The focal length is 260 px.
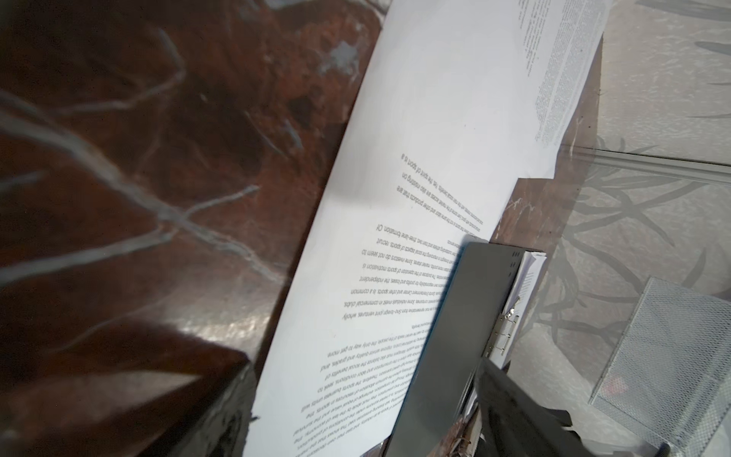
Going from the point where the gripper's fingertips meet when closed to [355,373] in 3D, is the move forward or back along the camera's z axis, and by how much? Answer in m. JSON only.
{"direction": "forward", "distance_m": 0.056}

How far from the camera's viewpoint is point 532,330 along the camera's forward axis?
83.5cm

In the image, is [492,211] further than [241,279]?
Yes

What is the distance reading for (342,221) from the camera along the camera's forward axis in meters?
0.103

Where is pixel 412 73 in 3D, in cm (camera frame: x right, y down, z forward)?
(2.0, -5.9, 10.5)

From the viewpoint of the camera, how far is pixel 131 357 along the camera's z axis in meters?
0.066

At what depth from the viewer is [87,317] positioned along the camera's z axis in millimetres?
57

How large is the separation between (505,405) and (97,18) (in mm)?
124

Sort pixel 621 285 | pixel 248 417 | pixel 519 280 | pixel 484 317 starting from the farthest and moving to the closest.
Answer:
1. pixel 621 285
2. pixel 519 280
3. pixel 484 317
4. pixel 248 417

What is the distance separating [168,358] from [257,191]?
0.167 feet

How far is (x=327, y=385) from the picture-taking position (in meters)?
0.133

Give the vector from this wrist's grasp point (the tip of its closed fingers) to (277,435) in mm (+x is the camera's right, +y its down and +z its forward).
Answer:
(-39, 38, 23)

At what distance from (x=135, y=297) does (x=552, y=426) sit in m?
0.107

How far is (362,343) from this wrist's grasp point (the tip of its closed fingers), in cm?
5.1

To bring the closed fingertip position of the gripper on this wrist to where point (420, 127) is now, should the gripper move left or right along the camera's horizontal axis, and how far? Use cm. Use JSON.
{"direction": "right", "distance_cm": 2.7}

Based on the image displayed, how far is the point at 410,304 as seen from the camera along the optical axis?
0.565 ft

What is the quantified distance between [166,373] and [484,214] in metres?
0.222

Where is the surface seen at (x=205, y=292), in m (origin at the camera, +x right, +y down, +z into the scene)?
(-0.046, 0.017, 0.074)

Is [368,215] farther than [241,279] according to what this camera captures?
Yes

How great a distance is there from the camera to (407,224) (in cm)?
13.8

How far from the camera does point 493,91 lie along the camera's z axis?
6.30 inches

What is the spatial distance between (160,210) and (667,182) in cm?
104.6

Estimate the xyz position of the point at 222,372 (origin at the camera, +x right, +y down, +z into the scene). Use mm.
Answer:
(-48, 46, 86)

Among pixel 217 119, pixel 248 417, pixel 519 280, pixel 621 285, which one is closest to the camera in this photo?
pixel 217 119

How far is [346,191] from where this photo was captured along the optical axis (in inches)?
3.93

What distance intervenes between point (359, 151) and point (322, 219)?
2.8cm
